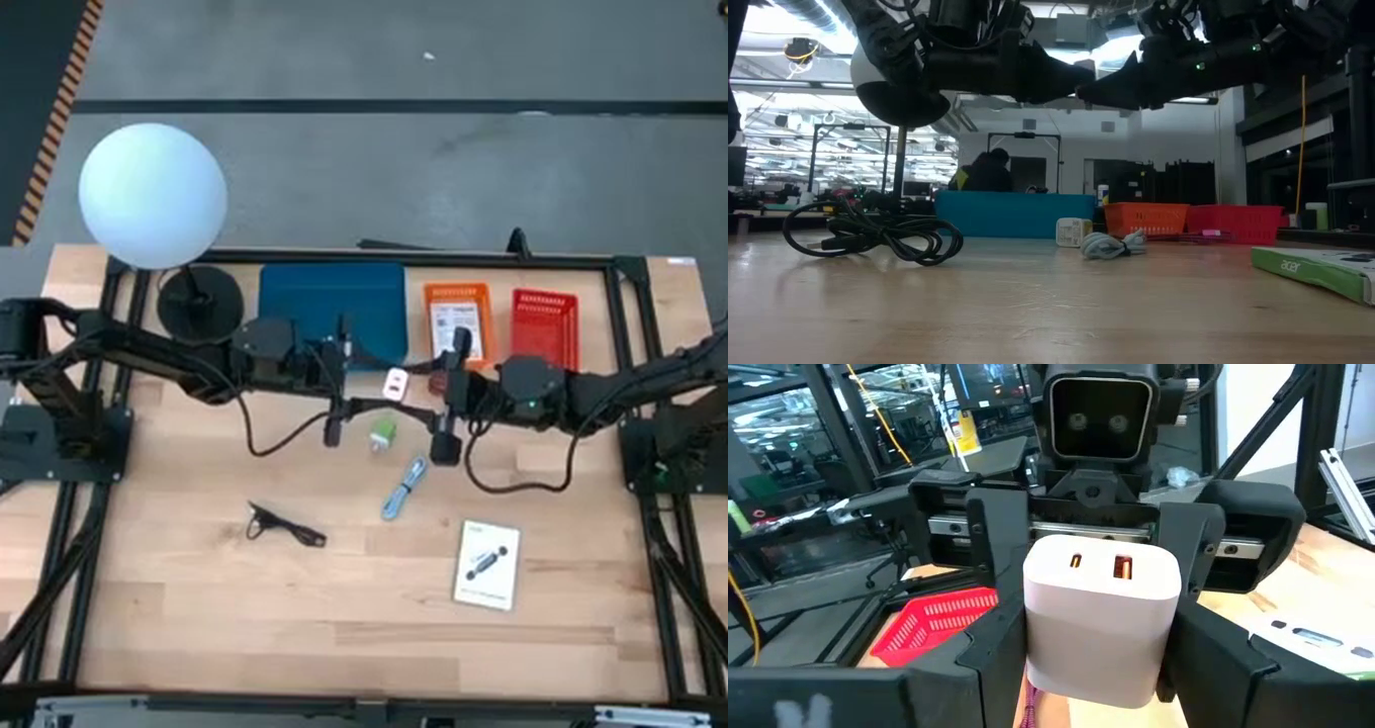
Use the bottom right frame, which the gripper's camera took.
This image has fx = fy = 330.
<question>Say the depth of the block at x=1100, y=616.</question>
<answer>86 mm</answer>
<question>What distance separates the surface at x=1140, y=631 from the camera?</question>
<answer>86 mm</answer>
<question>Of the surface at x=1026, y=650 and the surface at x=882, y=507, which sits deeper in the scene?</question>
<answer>the surface at x=882, y=507</answer>
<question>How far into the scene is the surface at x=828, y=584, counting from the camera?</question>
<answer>2990 mm</answer>
